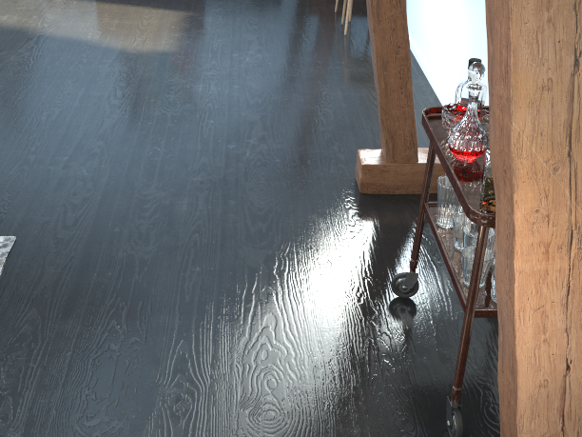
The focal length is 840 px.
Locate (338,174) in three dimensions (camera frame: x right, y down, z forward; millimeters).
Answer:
(223, -207, 3988)

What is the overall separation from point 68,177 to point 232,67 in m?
1.77

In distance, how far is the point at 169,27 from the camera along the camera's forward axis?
241 inches

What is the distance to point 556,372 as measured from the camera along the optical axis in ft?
5.49

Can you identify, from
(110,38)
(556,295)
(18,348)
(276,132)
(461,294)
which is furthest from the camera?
(110,38)

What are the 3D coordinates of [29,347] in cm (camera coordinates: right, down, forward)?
(-86, 42, 279)

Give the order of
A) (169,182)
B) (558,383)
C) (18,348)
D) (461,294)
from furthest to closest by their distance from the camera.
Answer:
(169,182) > (18,348) > (461,294) > (558,383)

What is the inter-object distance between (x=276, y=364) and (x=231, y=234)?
86 cm

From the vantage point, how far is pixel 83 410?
2524mm

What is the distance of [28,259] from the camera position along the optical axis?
10.7 ft

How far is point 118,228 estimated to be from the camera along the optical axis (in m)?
3.49

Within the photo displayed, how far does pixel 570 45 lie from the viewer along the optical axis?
1350 millimetres

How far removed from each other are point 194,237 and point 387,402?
3.97ft

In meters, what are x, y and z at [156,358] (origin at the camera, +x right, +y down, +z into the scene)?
(-0.44, 0.45, 2.75)

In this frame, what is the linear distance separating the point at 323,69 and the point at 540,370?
3.91 m

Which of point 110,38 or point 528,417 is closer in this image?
point 528,417

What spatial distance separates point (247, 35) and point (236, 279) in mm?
3195

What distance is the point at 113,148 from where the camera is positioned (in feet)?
13.8

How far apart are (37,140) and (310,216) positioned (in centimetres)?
156

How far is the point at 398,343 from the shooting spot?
284 cm

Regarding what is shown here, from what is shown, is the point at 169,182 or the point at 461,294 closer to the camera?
the point at 461,294

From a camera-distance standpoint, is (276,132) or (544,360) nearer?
(544,360)

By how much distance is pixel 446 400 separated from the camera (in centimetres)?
259
